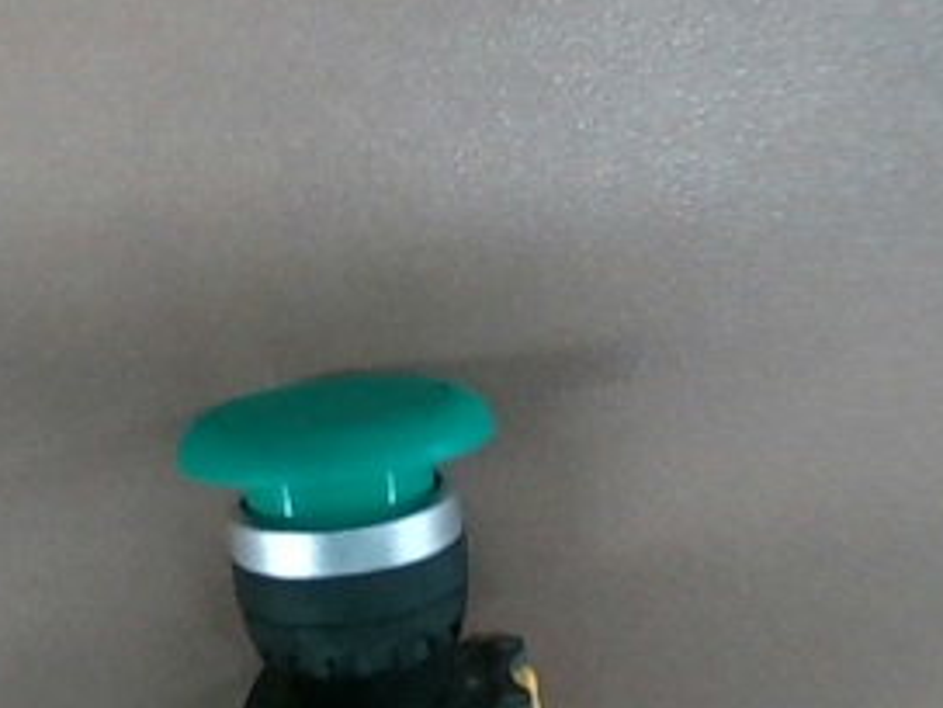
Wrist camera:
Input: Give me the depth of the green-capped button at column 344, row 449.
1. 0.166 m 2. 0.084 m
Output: 1
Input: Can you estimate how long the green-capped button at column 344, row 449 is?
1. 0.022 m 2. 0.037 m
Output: 2
